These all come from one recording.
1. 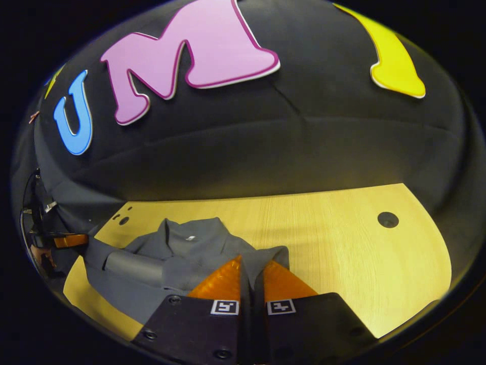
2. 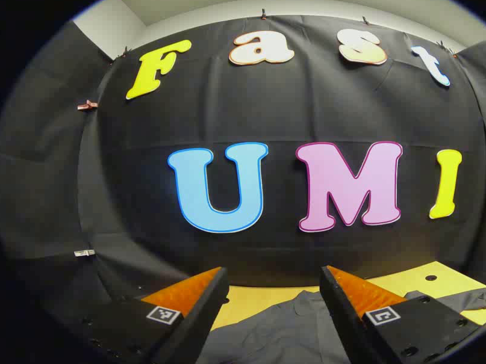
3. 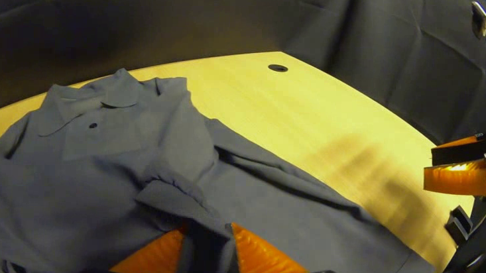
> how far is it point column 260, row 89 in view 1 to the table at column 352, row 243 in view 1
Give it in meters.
roughly 0.350 meters
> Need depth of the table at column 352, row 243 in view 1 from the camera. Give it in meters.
It's 0.235 meters away.
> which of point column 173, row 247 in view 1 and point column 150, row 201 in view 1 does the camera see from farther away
It would be point column 150, row 201 in view 1.
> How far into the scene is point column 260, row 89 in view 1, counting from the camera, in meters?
Around 0.221 meters.
